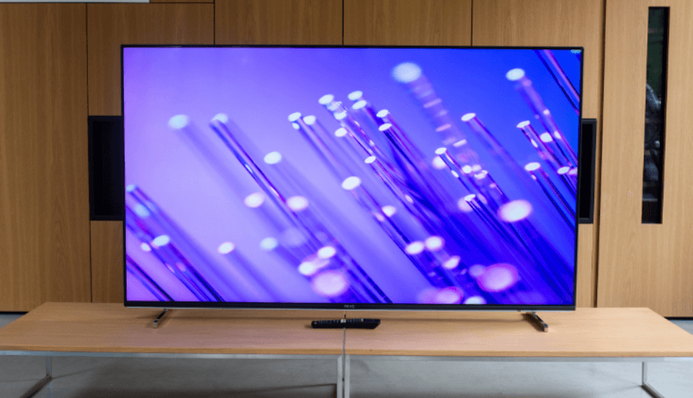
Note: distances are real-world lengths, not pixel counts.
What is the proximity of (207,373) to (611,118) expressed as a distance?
10.0 ft

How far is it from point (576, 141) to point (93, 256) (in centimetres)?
310

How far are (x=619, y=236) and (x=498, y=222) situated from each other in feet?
5.85

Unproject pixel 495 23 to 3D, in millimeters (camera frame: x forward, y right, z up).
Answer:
(3104, 1023, 1199)

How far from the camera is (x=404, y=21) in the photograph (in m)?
3.10

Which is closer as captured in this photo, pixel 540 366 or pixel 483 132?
pixel 483 132

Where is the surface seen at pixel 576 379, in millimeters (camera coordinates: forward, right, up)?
(2336, 1188, -933)

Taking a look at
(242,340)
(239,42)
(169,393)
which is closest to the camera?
(242,340)

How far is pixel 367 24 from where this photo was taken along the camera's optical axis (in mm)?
3107

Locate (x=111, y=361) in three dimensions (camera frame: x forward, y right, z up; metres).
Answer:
(2.53, -1.31, -0.91)

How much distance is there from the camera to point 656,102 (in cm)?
320

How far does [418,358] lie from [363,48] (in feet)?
4.19

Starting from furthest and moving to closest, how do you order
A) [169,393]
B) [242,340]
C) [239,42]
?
[239,42], [169,393], [242,340]

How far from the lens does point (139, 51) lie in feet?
6.34

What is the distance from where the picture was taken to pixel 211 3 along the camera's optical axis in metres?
3.10

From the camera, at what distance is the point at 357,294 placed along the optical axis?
1.98 meters

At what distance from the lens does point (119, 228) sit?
10.4ft

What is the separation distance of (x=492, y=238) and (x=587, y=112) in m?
1.75

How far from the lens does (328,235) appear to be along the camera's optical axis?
6.43 ft

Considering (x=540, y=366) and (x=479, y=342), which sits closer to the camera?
(x=479, y=342)

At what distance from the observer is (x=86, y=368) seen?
2428 millimetres

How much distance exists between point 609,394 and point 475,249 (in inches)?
41.1

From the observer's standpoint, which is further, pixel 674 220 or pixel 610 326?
pixel 674 220
